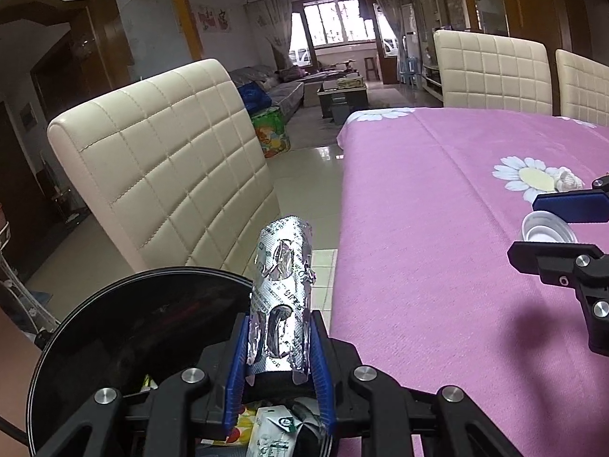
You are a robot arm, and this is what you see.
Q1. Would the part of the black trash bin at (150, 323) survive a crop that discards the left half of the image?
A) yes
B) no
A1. B

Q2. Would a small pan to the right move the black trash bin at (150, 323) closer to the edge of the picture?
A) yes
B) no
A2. A

